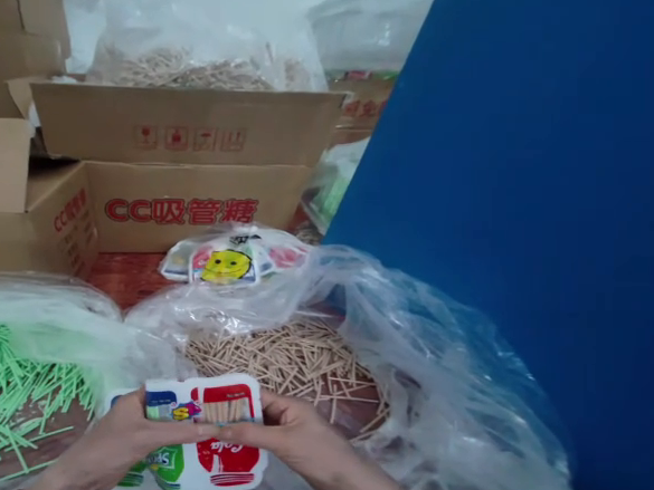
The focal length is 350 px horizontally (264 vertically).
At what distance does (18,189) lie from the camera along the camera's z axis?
32.2 centimetres

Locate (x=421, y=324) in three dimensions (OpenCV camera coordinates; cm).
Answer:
(11.1, 13.2, 51.1)

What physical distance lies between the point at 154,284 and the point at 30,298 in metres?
0.31

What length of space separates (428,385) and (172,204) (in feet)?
1.84

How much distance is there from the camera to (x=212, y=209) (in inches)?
28.03

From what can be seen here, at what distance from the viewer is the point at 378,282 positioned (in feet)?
1.71

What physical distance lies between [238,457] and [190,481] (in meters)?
0.05

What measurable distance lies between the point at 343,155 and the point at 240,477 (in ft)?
2.36

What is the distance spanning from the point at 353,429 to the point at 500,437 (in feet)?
0.45

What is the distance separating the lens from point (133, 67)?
546 mm

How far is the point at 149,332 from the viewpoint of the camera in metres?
0.37

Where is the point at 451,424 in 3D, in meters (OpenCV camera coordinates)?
(0.132, 0.257, 0.431)

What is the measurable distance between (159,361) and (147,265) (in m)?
0.39

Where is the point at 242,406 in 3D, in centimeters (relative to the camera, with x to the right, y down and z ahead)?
(-5.7, 17.2, 26.4)

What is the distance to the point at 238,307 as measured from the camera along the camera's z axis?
0.49 m

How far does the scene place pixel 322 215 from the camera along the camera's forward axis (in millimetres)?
829

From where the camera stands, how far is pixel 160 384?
9.48 inches

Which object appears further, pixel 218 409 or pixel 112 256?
pixel 112 256

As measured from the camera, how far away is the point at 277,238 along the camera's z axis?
0.69 m
